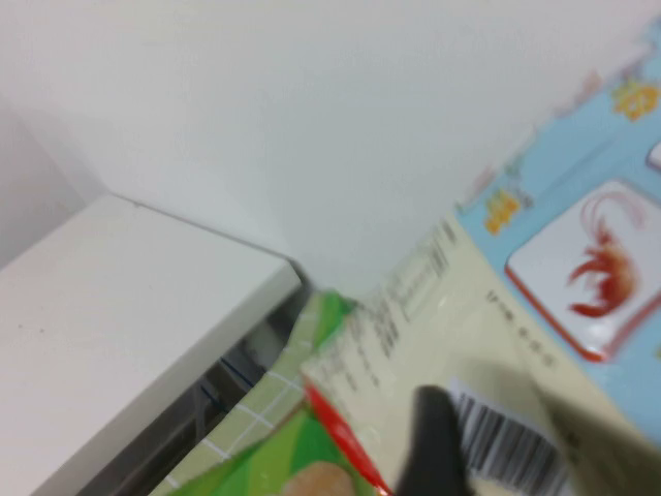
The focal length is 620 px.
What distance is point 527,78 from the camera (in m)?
0.272

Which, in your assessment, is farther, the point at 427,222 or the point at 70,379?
the point at 70,379

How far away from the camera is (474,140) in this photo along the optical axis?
1.047 ft

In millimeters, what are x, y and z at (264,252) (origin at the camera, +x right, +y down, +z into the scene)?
(-71, -10, 699)

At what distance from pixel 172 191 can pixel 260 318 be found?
20.2 cm

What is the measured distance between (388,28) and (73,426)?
492 mm

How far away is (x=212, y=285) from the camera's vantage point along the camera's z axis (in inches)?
27.43

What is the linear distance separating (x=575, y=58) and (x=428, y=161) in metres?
0.118

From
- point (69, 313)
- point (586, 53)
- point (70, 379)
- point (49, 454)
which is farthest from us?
point (69, 313)

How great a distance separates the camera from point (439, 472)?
8.5 cm

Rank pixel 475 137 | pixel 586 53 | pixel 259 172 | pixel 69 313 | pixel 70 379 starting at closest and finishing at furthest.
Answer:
pixel 586 53 < pixel 475 137 < pixel 259 172 < pixel 70 379 < pixel 69 313

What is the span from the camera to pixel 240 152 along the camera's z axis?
539 mm

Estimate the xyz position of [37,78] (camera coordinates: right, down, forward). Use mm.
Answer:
(-382, -242, 831)

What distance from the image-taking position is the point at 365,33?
32.4 centimetres

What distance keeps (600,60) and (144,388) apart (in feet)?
1.655

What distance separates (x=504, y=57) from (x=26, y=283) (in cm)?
87.4

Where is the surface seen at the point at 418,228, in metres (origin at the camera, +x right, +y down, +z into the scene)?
(0.059, -0.022, 0.410)

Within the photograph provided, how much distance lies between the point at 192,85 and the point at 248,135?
0.065m

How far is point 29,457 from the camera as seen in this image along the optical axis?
0.603m

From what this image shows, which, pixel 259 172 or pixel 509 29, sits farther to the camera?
pixel 259 172

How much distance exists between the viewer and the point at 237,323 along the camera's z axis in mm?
659

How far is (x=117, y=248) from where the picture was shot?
0.901 metres

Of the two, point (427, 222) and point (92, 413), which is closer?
point (427, 222)
